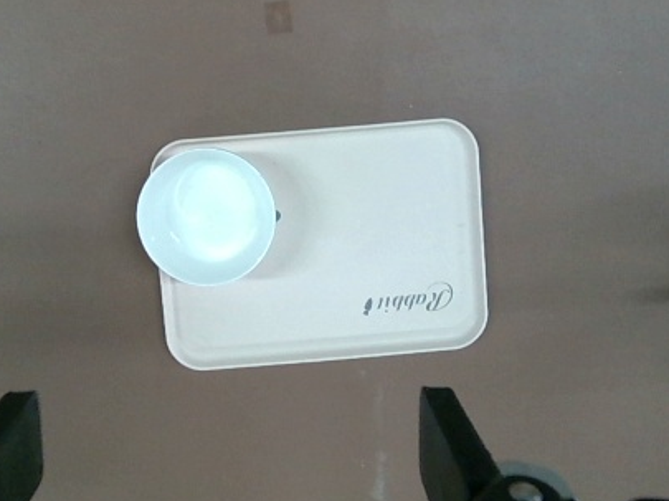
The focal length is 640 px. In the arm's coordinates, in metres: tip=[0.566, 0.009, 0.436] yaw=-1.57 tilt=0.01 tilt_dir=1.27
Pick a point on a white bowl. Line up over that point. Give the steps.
White bowl: pixel (207, 205)
Where the gripper would land: (267, 192)
Error right in the image ≈ -0.056 m
Error up in the image ≈ -0.015 m
Image right, in the arm's axes = (cos(yaw), sin(yaw)) = (cos(-1.57), sin(-1.57)) = (0.001, -1.000)
Image up, in the arm's axes = (-sin(yaw), cos(yaw)) = (1.000, 0.001)
Move = error right × image right + error up × image up = -0.056 × (0.001, -1.000) + (-0.015) × (1.000, 0.001) = (-0.015, 0.056) m
New position = tip + move = (0.566, 0.009) + (-0.015, 0.056) = (0.551, 0.065) m
Length of the move = √((-0.015)² + 0.056²) = 0.058 m
Lined up to begin with (within 0.02 m)? 0.058 ≥ 0.02, so no
